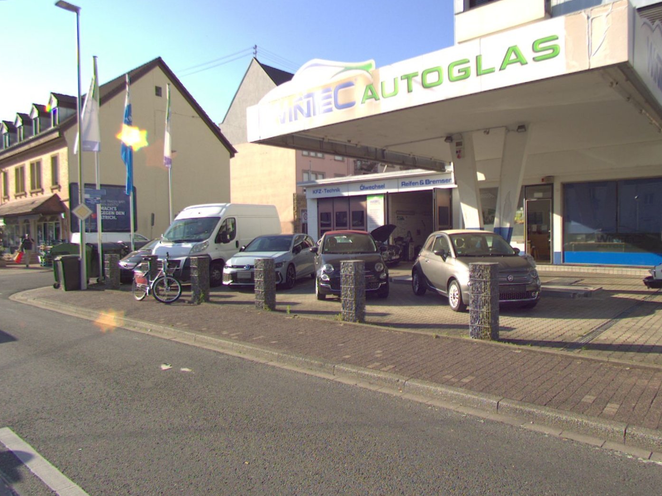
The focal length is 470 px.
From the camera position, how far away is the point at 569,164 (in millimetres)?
15097

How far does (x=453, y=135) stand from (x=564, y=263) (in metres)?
6.95

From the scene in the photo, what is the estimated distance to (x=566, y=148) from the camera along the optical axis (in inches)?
581

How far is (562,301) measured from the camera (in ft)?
31.4

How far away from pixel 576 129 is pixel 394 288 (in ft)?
20.4

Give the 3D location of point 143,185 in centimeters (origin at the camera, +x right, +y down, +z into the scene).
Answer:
(-1217, -397, 3147)

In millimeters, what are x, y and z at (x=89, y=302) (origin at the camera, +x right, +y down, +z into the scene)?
(-5920, 1300, 12007)

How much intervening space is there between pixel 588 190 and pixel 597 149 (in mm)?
1519

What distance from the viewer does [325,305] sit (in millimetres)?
9986

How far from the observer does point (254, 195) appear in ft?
148

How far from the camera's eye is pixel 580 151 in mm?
14858

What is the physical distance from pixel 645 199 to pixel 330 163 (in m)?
32.3

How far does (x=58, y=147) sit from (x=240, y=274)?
2281 centimetres

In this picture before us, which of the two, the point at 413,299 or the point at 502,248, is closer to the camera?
the point at 502,248

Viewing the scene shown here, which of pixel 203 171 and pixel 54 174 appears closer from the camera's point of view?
pixel 54 174

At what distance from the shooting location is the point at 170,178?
3265 centimetres

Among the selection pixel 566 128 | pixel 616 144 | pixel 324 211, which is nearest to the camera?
pixel 566 128

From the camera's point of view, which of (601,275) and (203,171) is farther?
(203,171)

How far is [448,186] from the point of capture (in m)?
19.5

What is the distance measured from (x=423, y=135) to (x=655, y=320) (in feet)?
23.3

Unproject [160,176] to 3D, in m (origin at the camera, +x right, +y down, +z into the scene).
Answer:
(-11.37, -4.67, 32.35)

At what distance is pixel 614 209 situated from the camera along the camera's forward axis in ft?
49.0

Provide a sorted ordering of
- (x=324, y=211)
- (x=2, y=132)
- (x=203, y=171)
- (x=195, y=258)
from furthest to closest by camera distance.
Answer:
1. (x=2, y=132)
2. (x=203, y=171)
3. (x=324, y=211)
4. (x=195, y=258)
